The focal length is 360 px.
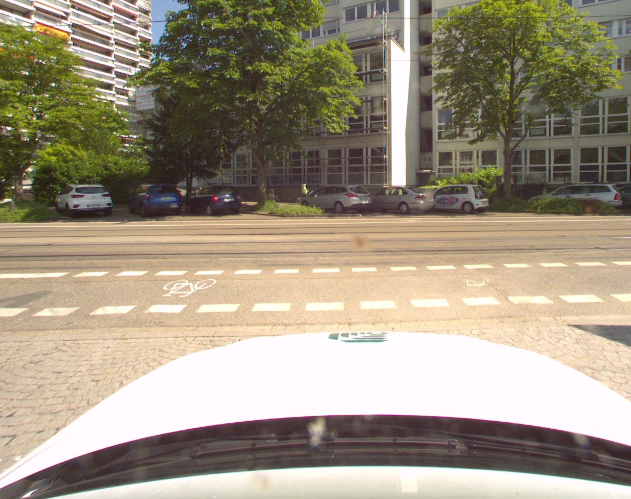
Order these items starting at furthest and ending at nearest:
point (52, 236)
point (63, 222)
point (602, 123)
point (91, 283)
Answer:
point (602, 123), point (63, 222), point (52, 236), point (91, 283)

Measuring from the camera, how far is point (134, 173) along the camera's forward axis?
1072 inches

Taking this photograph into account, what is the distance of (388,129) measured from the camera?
24904 millimetres

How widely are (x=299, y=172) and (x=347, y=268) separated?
73.9 ft

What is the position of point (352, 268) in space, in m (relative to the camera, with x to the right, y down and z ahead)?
(0.72, 0.34, 6.80)

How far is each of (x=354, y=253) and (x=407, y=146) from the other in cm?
2283

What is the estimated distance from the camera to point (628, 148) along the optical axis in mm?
24191

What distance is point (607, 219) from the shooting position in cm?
1324

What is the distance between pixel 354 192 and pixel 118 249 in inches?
429

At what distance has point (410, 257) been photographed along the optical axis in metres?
7.37

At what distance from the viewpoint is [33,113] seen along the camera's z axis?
2016 cm

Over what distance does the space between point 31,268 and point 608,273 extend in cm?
1057

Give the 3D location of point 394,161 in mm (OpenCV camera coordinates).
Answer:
(5862, -6360, 25602)

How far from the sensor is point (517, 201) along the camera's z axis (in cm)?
1831

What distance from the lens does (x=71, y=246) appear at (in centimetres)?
1021

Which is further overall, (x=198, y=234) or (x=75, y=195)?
(x=75, y=195)

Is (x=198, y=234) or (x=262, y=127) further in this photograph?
(x=262, y=127)

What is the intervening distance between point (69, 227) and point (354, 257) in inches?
492

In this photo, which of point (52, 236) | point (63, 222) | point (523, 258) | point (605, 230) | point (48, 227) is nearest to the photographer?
point (523, 258)

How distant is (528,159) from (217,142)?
79.9ft

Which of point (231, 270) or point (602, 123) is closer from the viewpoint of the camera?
point (231, 270)

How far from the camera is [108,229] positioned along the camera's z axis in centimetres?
1379

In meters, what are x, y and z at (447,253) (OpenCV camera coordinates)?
(2.89, 0.09, 7.69)
